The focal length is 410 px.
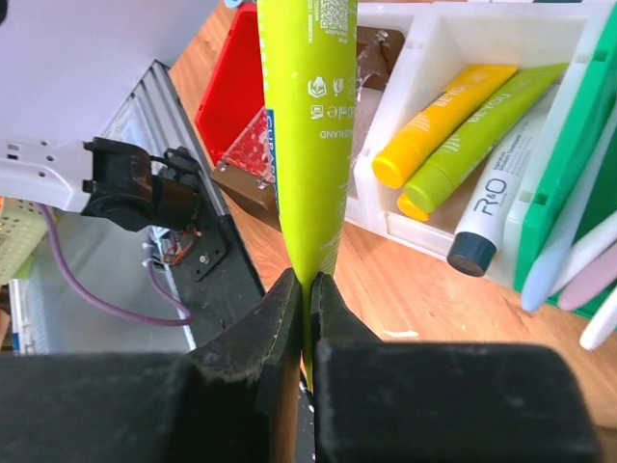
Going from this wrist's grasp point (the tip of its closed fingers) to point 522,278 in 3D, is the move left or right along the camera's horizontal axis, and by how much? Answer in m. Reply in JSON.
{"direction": "right", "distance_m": 0.140}

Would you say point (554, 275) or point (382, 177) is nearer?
point (554, 275)

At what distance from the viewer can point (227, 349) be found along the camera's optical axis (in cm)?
7.8

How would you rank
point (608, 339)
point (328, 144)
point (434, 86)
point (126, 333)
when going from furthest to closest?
point (126, 333) → point (434, 86) → point (608, 339) → point (328, 144)

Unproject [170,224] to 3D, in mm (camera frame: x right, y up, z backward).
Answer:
(-171, 9, -520)

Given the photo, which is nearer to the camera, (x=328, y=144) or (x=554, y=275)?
(x=328, y=144)

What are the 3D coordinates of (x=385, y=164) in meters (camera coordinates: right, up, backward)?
(0.054, 0.047, -0.290)

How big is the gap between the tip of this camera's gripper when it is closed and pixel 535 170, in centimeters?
17.5

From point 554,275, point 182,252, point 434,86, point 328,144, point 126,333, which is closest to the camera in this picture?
point 328,144

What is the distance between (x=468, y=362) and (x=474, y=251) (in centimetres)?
24.5

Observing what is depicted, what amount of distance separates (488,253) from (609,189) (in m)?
0.106

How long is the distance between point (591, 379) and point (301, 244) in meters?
0.261

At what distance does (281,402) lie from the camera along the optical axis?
67 mm

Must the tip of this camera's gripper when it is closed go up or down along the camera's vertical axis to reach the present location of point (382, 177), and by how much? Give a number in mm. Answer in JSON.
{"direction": "up", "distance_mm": 56}

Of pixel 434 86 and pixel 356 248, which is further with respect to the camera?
pixel 356 248

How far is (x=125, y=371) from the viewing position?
0.112ft

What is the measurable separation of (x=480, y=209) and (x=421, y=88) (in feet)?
0.369

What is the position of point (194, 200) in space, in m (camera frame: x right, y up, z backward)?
(-0.145, 0.040, -0.534)

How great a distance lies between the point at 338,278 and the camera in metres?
0.408

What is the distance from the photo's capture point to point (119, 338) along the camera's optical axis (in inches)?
24.45

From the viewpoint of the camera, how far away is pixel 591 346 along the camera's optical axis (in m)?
0.226

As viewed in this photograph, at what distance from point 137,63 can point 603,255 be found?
2.367 ft

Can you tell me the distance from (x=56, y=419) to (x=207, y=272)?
0.498 metres

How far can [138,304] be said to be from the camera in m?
0.605

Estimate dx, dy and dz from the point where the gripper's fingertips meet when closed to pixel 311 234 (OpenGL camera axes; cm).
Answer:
(0.1, 1.6, 2.9)

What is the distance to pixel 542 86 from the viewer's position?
29.1 cm

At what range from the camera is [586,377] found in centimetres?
27.1
